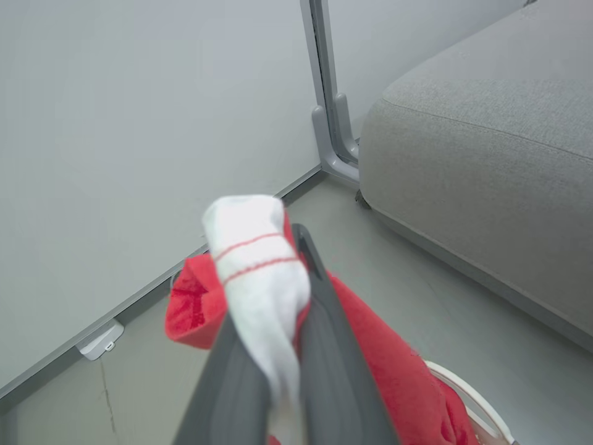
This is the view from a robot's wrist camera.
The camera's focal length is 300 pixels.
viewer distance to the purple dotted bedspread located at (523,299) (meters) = Not in view.
seat in view = Yes.
